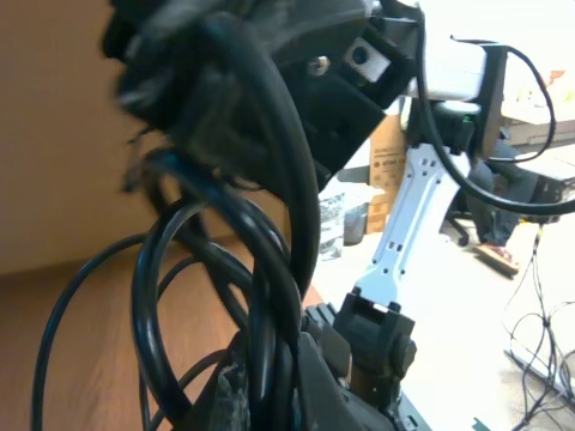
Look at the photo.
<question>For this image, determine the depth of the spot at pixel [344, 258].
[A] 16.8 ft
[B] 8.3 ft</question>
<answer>[B] 8.3 ft</answer>
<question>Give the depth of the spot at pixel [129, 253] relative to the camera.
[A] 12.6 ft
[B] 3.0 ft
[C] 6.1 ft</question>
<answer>[B] 3.0 ft</answer>
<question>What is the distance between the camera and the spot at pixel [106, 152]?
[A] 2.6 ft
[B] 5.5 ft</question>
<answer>[A] 2.6 ft</answer>
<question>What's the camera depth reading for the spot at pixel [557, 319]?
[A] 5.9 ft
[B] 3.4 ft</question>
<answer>[A] 5.9 ft</answer>
